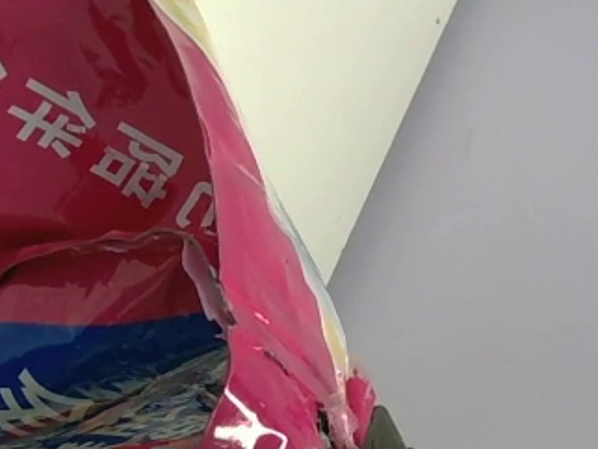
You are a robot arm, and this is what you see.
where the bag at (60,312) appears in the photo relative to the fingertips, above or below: above
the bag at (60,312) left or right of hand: left
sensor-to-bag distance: 5 inches
